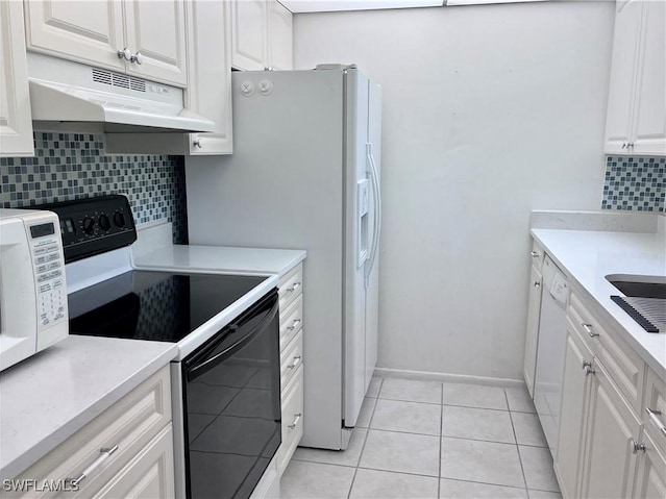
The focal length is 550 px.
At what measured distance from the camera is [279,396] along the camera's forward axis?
208cm

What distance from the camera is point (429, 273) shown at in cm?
323

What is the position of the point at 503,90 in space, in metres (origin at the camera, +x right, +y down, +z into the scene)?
(0.92, -0.86, 2.99)

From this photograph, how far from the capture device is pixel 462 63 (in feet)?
9.87

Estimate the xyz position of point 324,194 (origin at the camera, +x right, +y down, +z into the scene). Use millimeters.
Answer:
(-35, -234, 2350)

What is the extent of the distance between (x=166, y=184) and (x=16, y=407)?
1.68m

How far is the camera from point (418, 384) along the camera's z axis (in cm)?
329

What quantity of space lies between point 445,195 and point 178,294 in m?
1.82

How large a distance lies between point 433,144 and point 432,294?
2.84 feet

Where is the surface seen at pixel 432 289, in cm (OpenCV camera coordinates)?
(58, 23, 325)

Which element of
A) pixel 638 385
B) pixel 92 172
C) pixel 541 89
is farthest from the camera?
pixel 541 89

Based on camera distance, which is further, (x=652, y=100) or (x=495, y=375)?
(x=495, y=375)

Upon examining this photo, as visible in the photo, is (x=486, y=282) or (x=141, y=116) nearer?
(x=141, y=116)

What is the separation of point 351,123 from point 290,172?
1.09 feet

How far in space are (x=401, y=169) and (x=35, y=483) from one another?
2.57 m

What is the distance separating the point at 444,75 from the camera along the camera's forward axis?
9.95ft

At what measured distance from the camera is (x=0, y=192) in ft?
5.11

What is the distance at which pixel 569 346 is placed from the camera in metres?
2.07

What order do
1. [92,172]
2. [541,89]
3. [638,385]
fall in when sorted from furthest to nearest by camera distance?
[541,89]
[92,172]
[638,385]

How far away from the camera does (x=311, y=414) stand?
99.6 inches

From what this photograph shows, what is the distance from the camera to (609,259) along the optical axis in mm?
2269

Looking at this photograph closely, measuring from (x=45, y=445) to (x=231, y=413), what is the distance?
81 cm

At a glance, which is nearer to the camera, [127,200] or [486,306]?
[127,200]
